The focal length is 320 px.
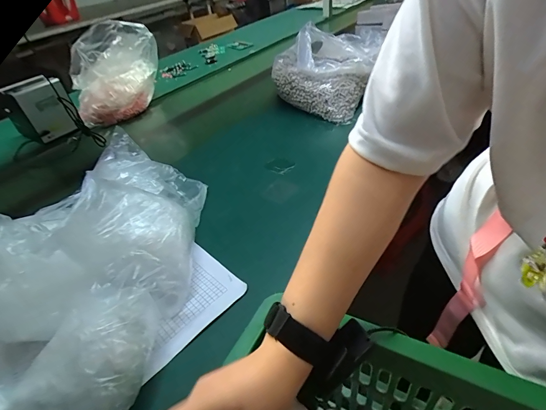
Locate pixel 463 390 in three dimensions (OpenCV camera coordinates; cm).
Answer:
(17.9, 17.4, 29.9)

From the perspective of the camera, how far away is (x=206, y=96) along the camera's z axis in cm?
117.5

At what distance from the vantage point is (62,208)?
16.99 inches

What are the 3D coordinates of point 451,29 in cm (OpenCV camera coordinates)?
(11.5, -11.3, 20.5)

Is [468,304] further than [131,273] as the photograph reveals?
Yes

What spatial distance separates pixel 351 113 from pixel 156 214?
57.3 centimetres

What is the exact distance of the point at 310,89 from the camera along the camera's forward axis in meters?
0.816

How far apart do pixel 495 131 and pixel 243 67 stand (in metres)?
1.258

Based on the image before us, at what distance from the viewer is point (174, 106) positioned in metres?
1.087

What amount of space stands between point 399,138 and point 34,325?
0.432m

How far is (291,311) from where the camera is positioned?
0.266 metres

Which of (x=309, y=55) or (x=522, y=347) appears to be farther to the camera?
(x=309, y=55)

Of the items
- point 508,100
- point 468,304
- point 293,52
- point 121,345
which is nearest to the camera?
point 508,100

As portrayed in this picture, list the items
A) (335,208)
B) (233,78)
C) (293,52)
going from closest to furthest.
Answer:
1. (335,208)
2. (293,52)
3. (233,78)

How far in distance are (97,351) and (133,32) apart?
2.871 ft

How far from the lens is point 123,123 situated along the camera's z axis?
958 mm

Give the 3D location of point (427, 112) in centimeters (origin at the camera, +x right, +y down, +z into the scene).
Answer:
(11.4, -6.8, 23.4)

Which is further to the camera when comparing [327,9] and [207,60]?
[327,9]

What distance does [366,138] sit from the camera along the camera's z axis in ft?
0.878

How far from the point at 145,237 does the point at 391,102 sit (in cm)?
32.1

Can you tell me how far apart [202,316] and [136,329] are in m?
0.099

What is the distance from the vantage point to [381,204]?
27.8 centimetres

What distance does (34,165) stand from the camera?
31.36 inches
